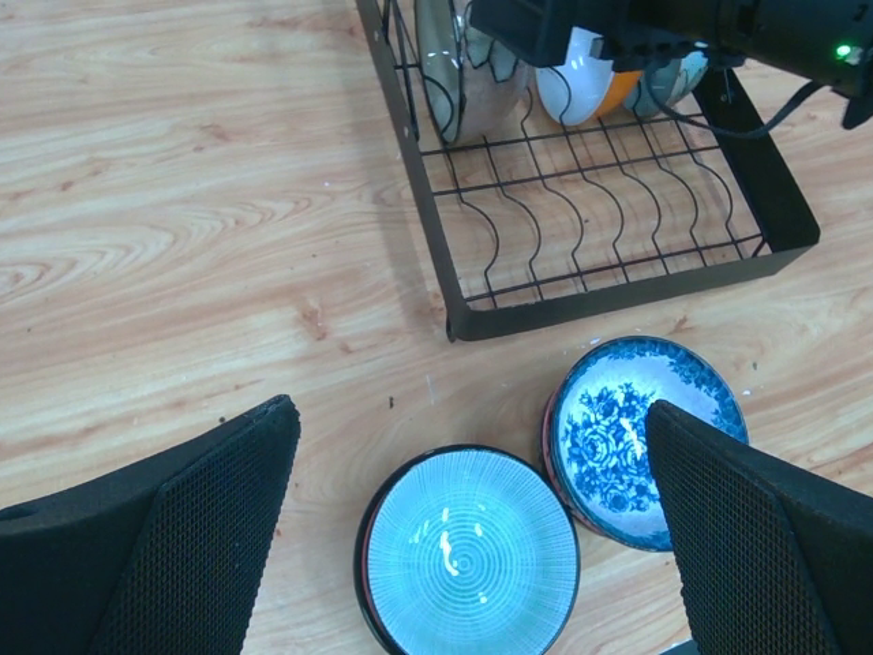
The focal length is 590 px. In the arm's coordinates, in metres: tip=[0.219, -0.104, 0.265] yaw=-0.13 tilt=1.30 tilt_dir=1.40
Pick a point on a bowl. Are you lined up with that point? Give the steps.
Bowl: pixel (637, 371)
Spot straight below the gripper: (423, 506)
Gap right in the image ≈ 0.128 m
Gap up in the image ≈ 0.084 m
Image right, in the arm's axes = (cos(yaw), sin(yaw)) = (cos(-0.13), sin(-0.13)) = (0.992, -0.130)
Image up, in the arm's axes = (-sin(yaw), cos(yaw)) = (0.130, 0.992)
Move = gap right * image right + gap up * image up = 0.128 * (0.992, -0.130) + 0.084 * (0.130, 0.992) = (0.138, 0.067) m
New position = tip + move = (0.219, -0.104) + (0.138, 0.067) = (0.357, -0.037) m
Distance to move = sqrt(0.138^2 + 0.067^2) = 0.153 m
Lined up (within 0.02 m)? 0.153 >= 0.02, so no
